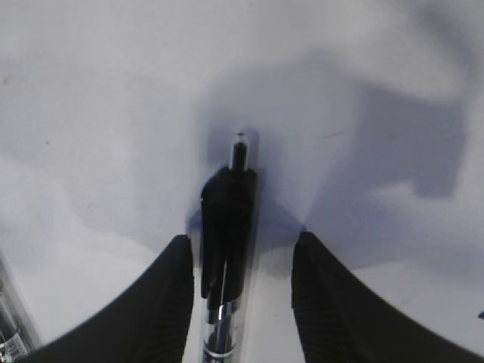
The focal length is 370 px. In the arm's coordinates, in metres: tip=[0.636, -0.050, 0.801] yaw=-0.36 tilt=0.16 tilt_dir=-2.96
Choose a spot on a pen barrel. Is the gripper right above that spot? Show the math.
Pen barrel: at (226, 249)
Where the gripper would land: (239, 245)
Error right in the image ≈ -0.003 m
Error up in the image ≈ 0.007 m
Image right, in the arm's axes = (cos(yaw), sin(yaw)) = (cos(-0.36), sin(-0.36)) = (0.936, -0.352)
Image up, in the arm's axes = (-sin(yaw), cos(yaw)) = (0.352, 0.936)
Move = error right × image right + error up × image up = -0.003 × (0.936, -0.352) + 0.007 × (0.352, 0.936) = (0.000, 0.008) m
Target = tip + move = (0.636, -0.050) + (0.000, 0.008) = (0.636, -0.042) m
Distance to move = √(0.000² + 0.008²) = 0.008 m
Lined up (within 0.02 m)? 0.008 < 0.02, so yes
